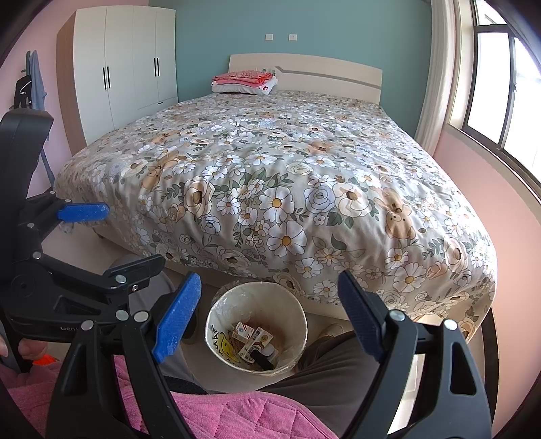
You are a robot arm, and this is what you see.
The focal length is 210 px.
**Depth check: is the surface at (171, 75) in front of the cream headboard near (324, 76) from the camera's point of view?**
No.

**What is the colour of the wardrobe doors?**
The wardrobe doors are white.

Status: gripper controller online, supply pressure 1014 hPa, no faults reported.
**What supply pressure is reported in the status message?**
1014 hPa

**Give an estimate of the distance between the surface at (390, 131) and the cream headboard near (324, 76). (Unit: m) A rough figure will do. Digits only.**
1.4

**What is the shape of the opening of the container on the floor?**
The opening of the container is round.

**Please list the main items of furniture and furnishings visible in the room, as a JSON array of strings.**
["bed", "headboard", "wardrobe", "curtain", "window"]

